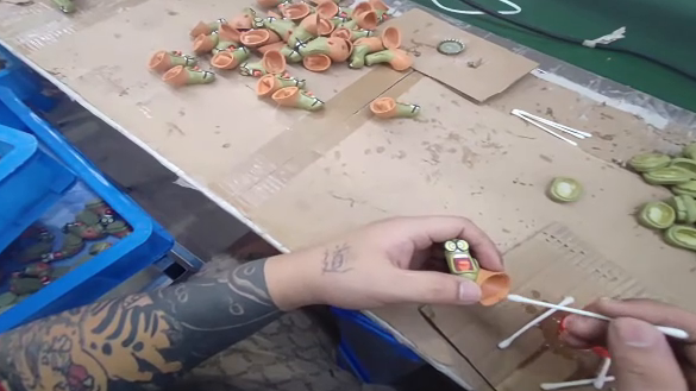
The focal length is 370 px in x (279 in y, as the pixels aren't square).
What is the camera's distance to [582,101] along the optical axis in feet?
1.394

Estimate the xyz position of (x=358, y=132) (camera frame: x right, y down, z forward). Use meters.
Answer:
(0.010, -0.087, 0.380)

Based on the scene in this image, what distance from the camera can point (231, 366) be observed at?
15.75 inches

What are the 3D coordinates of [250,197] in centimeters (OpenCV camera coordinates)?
(-9.2, 0.2, 34.2)

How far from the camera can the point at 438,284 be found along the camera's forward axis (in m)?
0.233

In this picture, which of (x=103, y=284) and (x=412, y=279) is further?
(x=103, y=284)

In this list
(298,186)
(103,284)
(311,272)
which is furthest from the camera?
(103,284)

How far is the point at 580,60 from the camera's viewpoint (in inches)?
18.05

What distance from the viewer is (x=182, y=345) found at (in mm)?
267

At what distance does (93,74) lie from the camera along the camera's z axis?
38.1 centimetres

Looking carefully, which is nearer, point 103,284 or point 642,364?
point 642,364

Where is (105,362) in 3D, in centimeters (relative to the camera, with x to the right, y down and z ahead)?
(-15.8, 14.1, 25.3)

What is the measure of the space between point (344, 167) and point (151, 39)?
0.321 metres

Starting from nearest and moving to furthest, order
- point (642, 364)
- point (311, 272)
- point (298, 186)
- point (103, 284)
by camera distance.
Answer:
1. point (642, 364)
2. point (311, 272)
3. point (298, 186)
4. point (103, 284)

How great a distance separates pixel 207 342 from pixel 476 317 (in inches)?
7.79

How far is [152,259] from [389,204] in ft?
1.207

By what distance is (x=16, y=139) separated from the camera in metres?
0.354

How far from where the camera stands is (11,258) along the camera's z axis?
50.9 centimetres

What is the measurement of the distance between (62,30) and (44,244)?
394mm

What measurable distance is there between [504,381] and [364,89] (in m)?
0.353

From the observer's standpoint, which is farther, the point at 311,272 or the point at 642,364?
the point at 311,272

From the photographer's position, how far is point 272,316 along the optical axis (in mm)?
282

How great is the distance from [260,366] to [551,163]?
1.304ft
